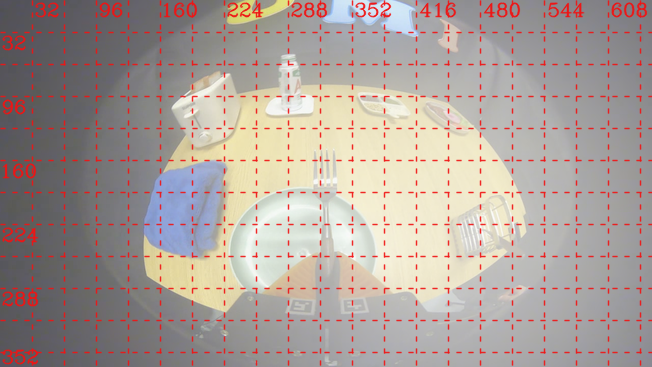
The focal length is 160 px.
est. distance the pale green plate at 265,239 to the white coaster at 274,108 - 39.9cm.
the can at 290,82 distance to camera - 31.5cm.
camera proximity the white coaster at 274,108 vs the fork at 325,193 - The fork.
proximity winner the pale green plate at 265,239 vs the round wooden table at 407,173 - The pale green plate.
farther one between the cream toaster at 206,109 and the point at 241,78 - The point at 241,78.
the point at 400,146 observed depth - 36.2cm.
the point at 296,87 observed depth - 33.6cm.
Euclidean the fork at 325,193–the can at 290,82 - 35.2cm.
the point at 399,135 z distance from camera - 38.7cm.
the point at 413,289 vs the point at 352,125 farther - The point at 352,125.
